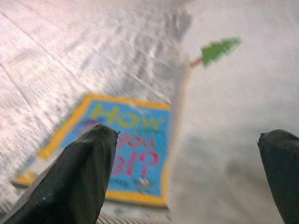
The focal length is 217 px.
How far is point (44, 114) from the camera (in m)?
0.324
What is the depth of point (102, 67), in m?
0.464
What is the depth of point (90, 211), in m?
0.073
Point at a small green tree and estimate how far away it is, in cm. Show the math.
Position in the image: (219, 50)
Edge pixels: (201, 58), (238, 37)
Size in the image = √((238 - 201)² + (58 - 37)²) = 43 px
Real size ≈ 4.4 cm
Depth = focal length × real size / size in the image = 217 × 4.4 / 43 = 22.2 cm
